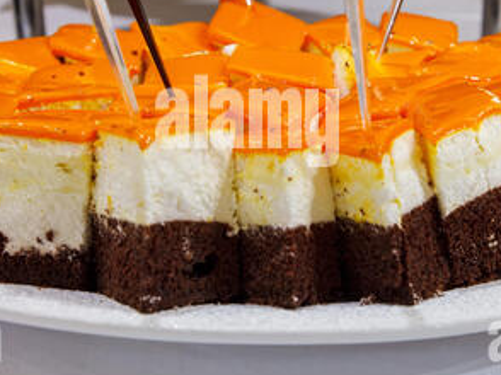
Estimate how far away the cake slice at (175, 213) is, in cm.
42.6
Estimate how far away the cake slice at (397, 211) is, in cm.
42.7
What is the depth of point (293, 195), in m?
0.427
